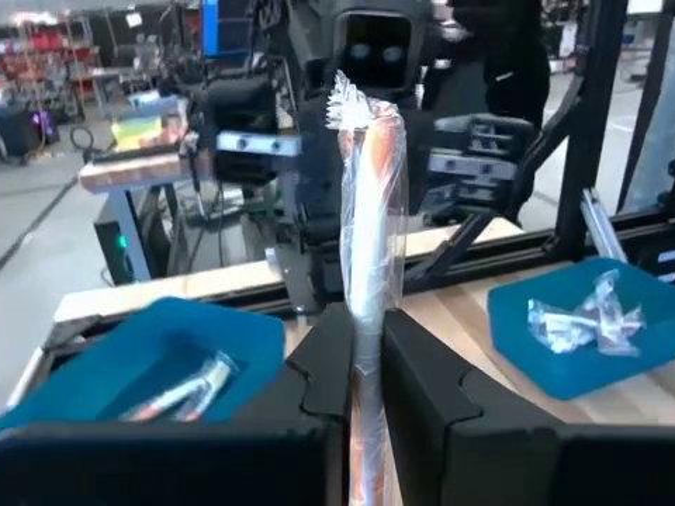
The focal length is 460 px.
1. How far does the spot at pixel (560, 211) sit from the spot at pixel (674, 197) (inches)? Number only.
9.9
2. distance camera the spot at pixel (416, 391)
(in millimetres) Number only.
76
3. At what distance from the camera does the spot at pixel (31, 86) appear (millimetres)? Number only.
4481
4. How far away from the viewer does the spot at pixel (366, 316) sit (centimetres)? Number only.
10.4
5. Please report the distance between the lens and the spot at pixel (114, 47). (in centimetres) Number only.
456.1
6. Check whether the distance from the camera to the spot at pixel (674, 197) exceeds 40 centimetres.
Yes.
